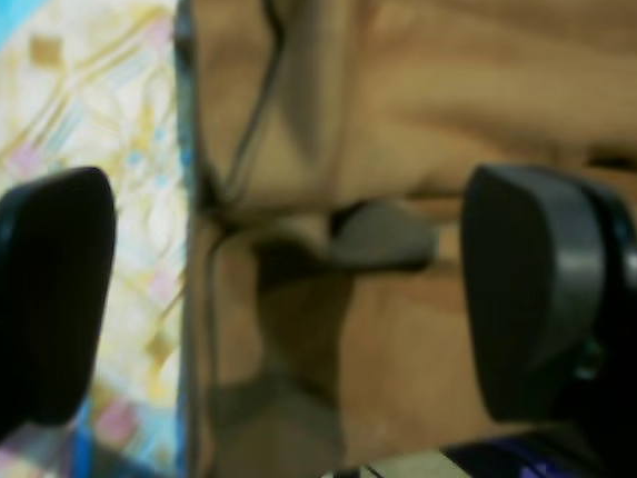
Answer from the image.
The point at (508, 109) sits 17.5 centimetres from the camera.
In camera coordinates, the point at (185, 113) has a depth of 15.9 centimetres.
The camera is separated from the point at (520, 50) by 18.4 centimetres.
